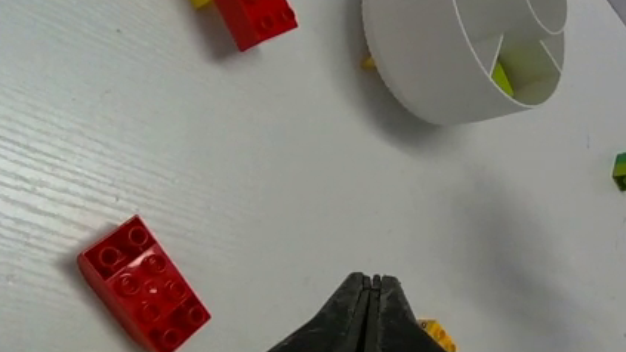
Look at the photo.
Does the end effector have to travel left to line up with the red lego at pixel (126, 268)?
yes
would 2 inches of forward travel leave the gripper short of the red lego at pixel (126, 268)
yes
